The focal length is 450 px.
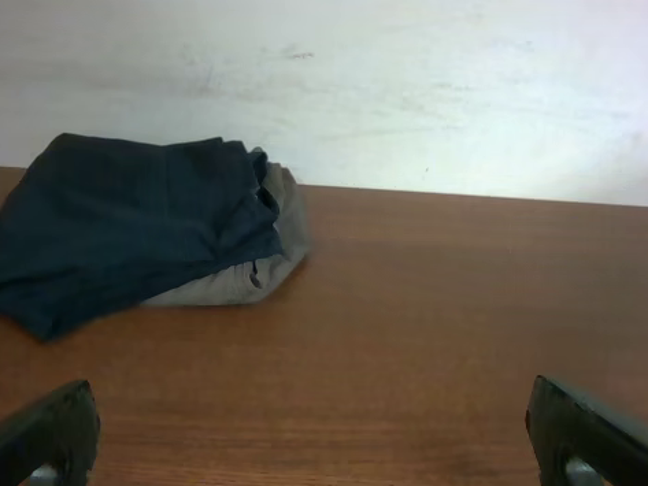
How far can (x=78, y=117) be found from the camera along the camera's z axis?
0.591 meters

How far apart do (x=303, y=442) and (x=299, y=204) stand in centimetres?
32.6

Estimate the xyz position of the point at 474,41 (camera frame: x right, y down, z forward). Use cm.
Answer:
(18.1, -24.2, 53.6)

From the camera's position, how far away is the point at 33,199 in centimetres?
40.9

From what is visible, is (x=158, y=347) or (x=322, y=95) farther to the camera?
(x=322, y=95)

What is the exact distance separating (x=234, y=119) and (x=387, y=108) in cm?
20.0

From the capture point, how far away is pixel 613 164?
61.0 centimetres

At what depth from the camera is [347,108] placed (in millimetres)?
578

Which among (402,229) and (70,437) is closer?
(70,437)

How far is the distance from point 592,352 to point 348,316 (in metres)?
0.204

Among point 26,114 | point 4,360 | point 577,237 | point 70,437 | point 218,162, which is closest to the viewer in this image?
point 70,437

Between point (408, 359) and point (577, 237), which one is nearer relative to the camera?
point (408, 359)

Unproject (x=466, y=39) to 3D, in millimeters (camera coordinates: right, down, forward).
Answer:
(171, -245, 534)

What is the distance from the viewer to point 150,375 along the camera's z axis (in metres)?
0.315

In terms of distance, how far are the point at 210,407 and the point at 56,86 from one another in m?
0.499

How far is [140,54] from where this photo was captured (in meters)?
0.550

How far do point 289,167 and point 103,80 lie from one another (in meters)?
0.265

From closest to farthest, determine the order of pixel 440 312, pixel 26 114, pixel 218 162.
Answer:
pixel 440 312, pixel 218 162, pixel 26 114

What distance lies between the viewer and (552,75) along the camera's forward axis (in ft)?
1.818

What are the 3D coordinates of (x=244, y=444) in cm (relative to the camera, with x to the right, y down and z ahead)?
(-4.9, 12.5, 27.4)

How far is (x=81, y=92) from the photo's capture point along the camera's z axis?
1.884 feet

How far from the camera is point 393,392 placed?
1.048 ft

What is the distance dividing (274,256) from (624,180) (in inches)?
20.50
